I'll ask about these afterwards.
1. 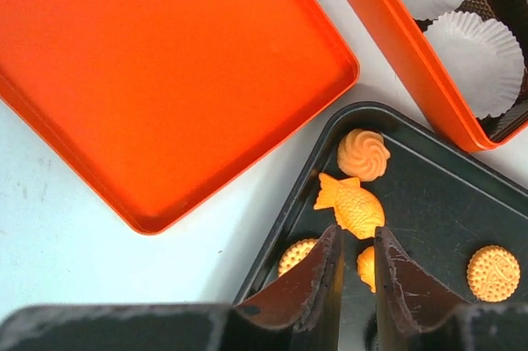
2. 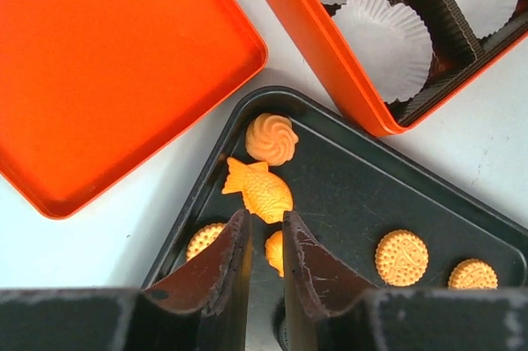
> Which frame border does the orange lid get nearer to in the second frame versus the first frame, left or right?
Left.
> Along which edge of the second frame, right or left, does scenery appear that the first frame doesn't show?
Right.
